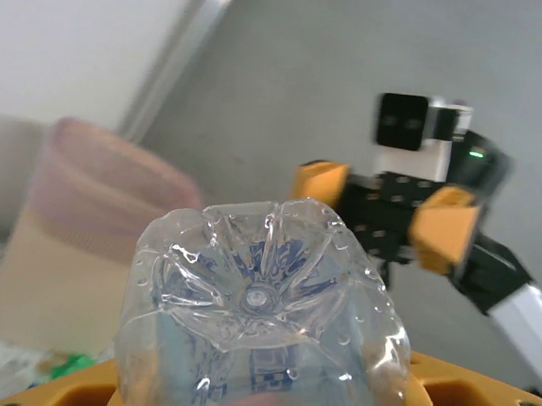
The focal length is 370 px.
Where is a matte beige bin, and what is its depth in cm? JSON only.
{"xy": [84, 253], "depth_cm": 50.1}
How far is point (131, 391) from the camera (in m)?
0.067
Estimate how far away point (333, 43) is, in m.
0.786
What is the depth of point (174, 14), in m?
0.807
